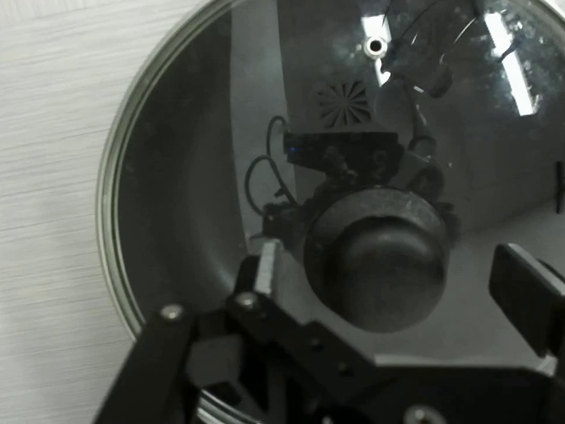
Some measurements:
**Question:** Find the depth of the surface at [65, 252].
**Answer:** approx. 34.2 centimetres

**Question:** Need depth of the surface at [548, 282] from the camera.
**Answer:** approx. 12.8 centimetres

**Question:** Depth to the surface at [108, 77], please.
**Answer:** approx. 30.6 centimetres

